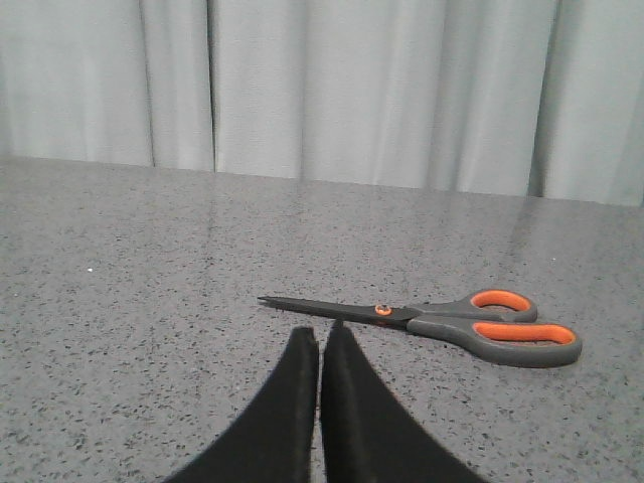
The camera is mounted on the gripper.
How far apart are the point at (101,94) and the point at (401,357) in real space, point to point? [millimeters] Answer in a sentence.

distance from the point at (101,94) to the point at (401,357) is roughly 464 millimeters

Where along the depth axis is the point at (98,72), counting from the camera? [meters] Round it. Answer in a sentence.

The point at (98,72) lies at roughly 0.56 meters from the camera.

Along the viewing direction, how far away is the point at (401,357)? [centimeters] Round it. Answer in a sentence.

Measured from the camera, the point at (401,357) is 29 centimeters away.

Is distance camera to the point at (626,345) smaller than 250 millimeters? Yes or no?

No.

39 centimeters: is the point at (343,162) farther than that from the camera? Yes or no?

Yes.

